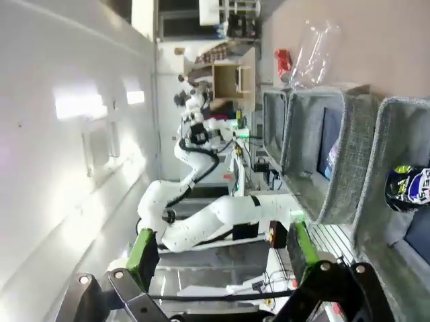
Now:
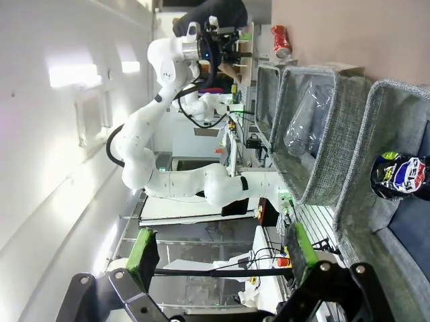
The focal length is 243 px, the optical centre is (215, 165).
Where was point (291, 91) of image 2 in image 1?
[299, 114]
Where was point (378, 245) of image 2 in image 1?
[396, 258]
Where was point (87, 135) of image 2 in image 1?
[95, 165]
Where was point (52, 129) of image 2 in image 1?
[59, 159]
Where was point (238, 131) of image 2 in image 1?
[245, 156]
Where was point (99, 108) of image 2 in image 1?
[106, 138]
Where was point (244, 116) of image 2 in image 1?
[251, 141]
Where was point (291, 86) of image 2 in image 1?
[299, 109]
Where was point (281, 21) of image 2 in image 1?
[283, 45]
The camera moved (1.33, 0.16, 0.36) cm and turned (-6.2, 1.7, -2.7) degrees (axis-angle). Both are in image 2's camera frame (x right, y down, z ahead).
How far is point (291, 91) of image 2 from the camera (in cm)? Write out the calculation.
In image 1: (299, 114)
Lens distortion: too large to triangulate
Depth by eye ≈ 56.8 cm
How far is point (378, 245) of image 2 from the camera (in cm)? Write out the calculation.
In image 1: (396, 258)
Lens distortion: too large to triangulate
Depth by eye ≈ 28.4 cm
